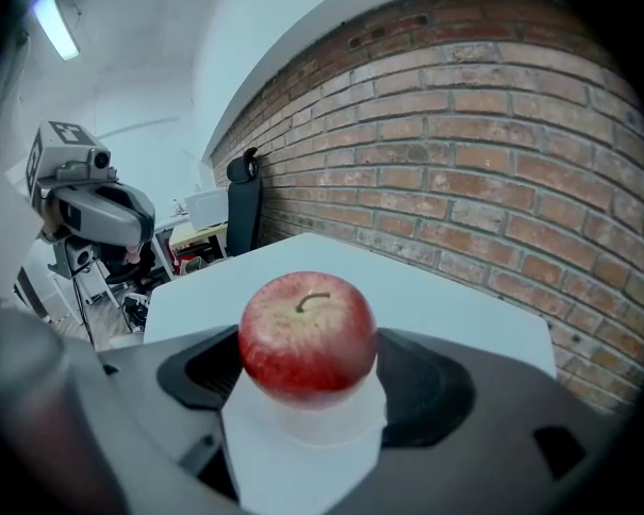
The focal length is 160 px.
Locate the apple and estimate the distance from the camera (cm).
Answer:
(308, 333), 6.1 cm

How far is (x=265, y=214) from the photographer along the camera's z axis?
946 mm

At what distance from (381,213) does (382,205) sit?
21mm

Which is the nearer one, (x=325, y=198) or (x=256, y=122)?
(x=325, y=198)

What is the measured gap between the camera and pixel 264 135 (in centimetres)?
67.2

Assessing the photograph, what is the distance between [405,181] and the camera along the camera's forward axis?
1.122 ft

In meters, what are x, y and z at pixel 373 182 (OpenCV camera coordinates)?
(0.141, -0.203, 0.403)

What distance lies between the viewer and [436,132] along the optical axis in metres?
0.245

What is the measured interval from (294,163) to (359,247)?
0.434 m

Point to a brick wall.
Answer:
(489, 152)

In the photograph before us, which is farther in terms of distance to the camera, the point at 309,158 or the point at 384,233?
the point at 309,158

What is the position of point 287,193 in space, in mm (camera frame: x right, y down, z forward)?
(-157, -300, 703)

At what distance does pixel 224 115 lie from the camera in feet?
2.149

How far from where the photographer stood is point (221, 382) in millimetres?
59

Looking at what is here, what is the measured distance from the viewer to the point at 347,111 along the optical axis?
0.357 m

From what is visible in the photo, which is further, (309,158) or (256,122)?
(256,122)

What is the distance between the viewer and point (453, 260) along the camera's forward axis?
0.320 meters

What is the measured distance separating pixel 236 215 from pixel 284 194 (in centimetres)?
35.4

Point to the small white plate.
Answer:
[318, 416]

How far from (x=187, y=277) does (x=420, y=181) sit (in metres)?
0.670
